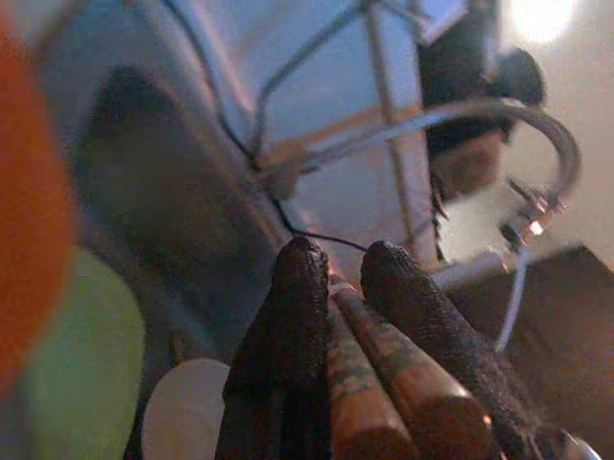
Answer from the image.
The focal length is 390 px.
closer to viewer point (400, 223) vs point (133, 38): point (133, 38)
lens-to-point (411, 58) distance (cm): 43.5
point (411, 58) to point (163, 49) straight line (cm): 26.9
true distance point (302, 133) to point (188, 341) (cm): 29.6
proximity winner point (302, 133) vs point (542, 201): point (542, 201)
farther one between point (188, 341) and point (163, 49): point (188, 341)
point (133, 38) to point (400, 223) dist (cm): 52.2
